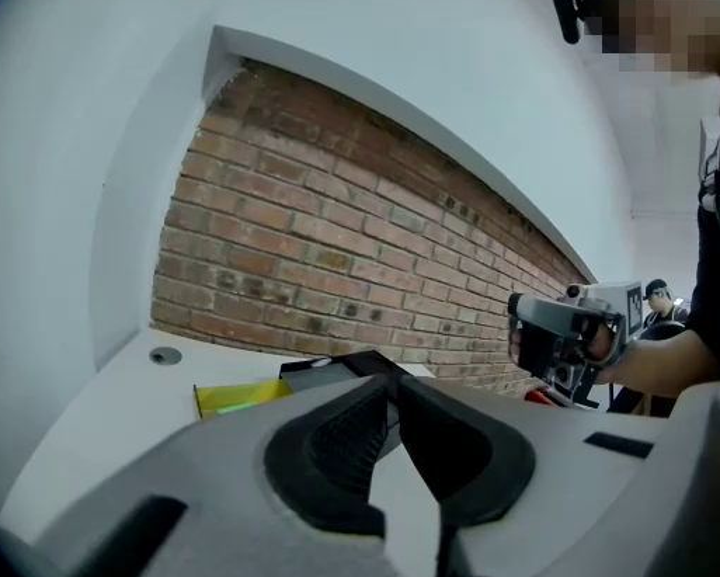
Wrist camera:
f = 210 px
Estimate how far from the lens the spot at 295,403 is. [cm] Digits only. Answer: 8.0
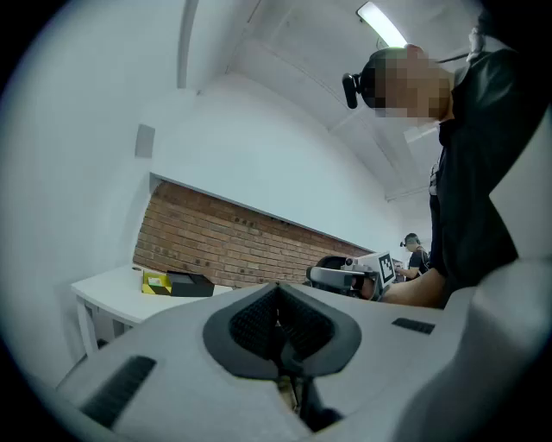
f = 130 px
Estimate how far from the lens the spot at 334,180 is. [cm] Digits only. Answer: 165.0
